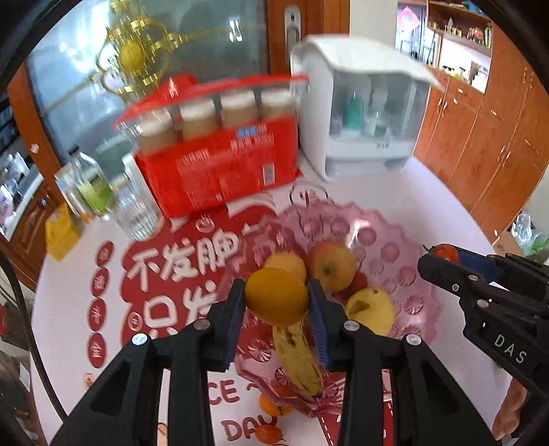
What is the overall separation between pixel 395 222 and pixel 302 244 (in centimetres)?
20.5

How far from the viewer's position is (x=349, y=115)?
31.4 centimetres

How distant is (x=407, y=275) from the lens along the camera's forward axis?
24.6cm

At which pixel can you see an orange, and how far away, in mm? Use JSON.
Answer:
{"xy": [276, 297], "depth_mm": 103}

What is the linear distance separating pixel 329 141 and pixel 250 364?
0.354 m

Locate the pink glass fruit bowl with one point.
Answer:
[405, 247]

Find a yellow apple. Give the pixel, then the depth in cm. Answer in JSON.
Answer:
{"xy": [372, 310], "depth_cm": 20.3}

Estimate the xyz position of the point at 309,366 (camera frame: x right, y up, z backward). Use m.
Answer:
(0.035, -0.127, -0.169)

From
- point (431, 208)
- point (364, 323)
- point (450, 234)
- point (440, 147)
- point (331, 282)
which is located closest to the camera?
point (364, 323)

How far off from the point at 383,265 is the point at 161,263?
357mm

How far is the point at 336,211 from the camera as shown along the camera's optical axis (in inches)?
11.86

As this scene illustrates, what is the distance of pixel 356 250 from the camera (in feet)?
0.990

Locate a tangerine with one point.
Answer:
[271,405]

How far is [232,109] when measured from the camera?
0.924ft

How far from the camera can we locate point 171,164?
0.287 metres

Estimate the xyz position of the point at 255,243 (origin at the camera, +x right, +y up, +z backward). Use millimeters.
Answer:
(-23, -13, -272)

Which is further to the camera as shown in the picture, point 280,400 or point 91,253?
point 91,253

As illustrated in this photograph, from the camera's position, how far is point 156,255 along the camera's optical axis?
0.335 meters

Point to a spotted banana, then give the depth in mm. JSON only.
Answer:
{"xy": [298, 357], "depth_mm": 178}

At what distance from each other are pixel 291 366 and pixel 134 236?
1.201 ft

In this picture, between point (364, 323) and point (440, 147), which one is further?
point (440, 147)

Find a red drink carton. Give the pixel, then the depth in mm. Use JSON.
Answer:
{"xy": [220, 171], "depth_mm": 335}

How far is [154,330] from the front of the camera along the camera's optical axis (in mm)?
253
